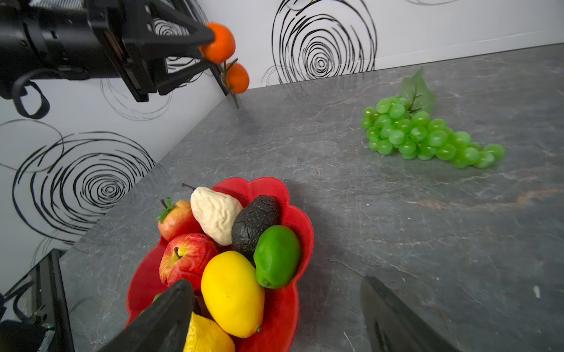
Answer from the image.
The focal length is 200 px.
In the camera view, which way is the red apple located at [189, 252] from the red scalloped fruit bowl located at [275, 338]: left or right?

left

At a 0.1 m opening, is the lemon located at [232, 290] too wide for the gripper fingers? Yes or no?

no

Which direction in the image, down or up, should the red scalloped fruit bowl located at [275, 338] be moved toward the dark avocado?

up

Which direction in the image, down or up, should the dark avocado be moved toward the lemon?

down

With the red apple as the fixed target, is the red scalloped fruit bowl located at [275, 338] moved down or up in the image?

up

